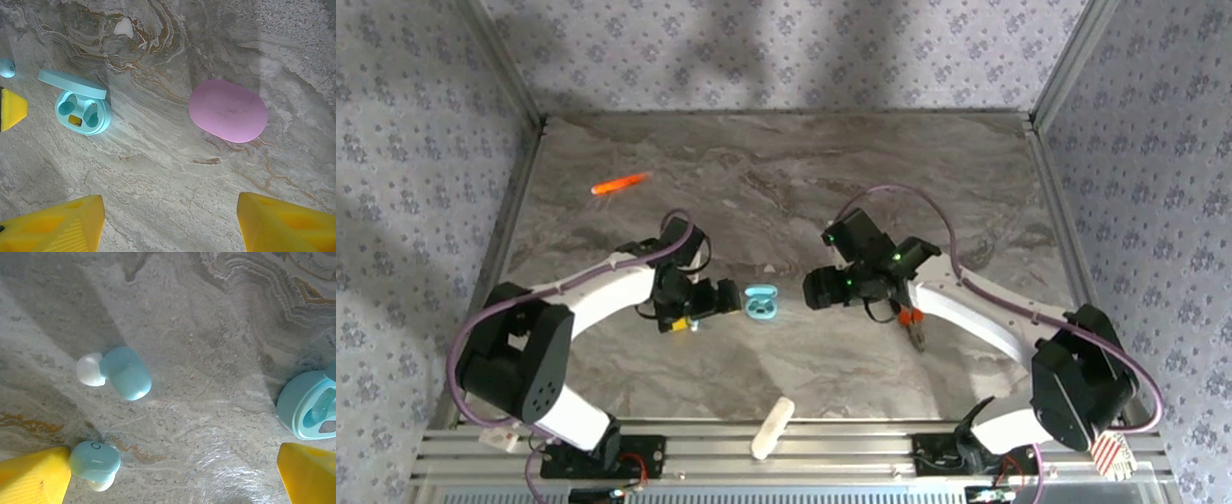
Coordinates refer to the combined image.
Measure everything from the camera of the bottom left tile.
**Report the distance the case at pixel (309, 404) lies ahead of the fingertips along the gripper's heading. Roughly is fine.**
about 2 centimeters

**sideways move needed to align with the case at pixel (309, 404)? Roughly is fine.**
right 7 centimeters

